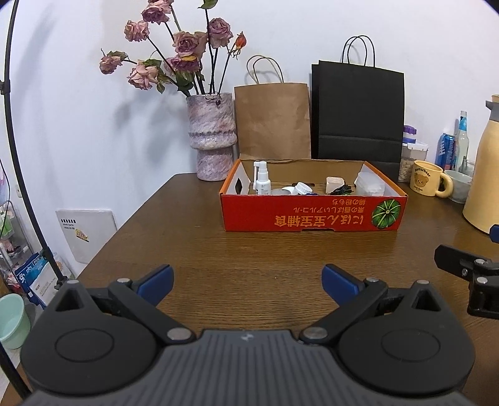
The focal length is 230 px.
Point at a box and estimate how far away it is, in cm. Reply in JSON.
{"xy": [245, 210], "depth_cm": 38.3}
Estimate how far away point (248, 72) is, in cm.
58.8
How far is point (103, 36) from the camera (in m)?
0.550
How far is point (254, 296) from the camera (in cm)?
27.3
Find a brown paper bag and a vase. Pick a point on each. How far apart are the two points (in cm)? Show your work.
Brown paper bag: at (273, 116), depth ≈ 60.2 cm
Vase: at (212, 123), depth ≈ 56.4 cm
Offset in the image plane ≈ 16.4 cm
Depth offset = 60.2 - 56.4 = 3.8 cm
Total distance = √(offset in the image plane² + depth offset²) = √(16.4² + 3.8²) = 16.8 cm
